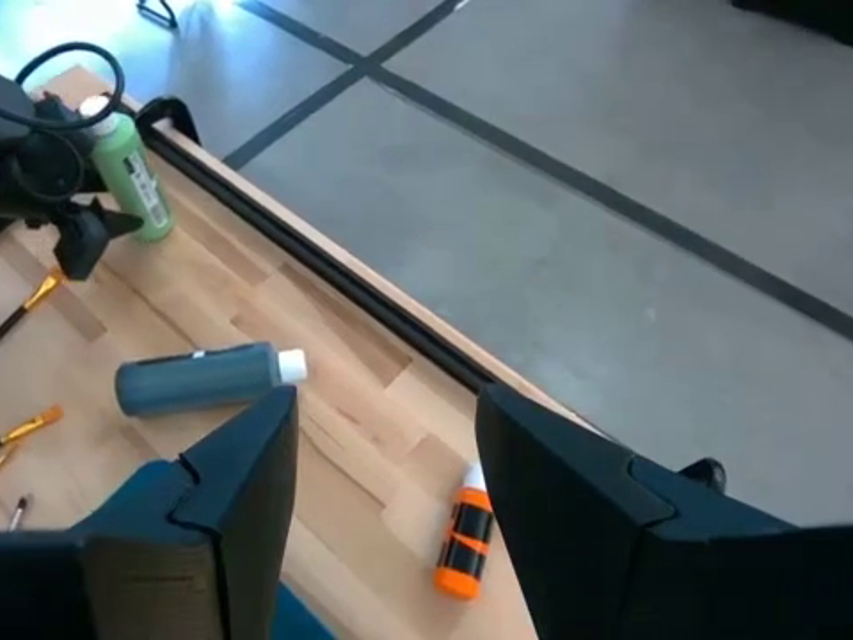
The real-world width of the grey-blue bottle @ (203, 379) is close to 4.6 cm.
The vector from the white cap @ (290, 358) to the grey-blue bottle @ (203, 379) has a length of 7.6 cm.
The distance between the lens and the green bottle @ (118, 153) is 54.1 cm.
